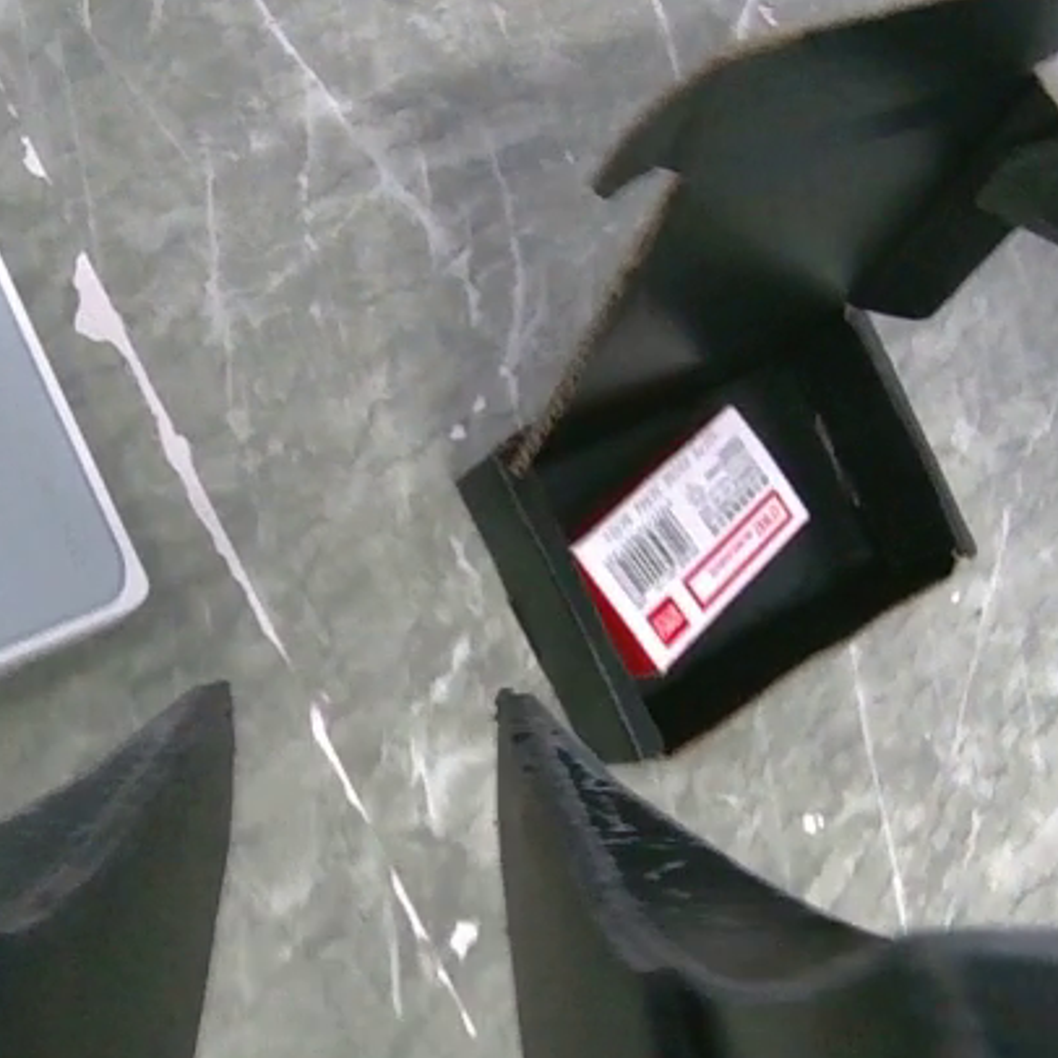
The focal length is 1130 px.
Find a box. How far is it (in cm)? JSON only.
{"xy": [832, 139], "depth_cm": 21.9}
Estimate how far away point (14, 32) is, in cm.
25.6
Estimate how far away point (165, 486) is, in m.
0.249
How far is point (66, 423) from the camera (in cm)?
22.0
